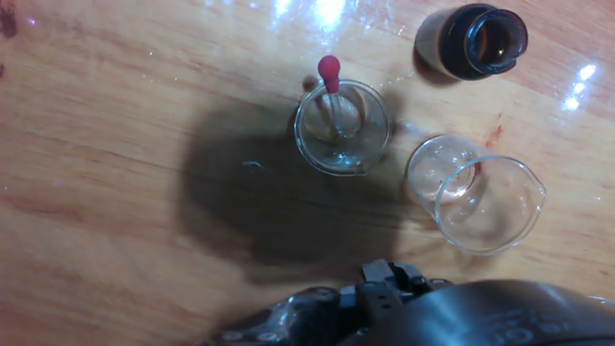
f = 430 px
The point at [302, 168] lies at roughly 41.5 centimeters from the camera.
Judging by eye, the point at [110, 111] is 39.1 centimeters from the camera.
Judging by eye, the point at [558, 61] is 40.1 centimeters from the camera.
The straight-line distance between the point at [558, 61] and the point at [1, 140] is 51.2 centimeters.
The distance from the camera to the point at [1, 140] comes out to 39.3 centimeters.
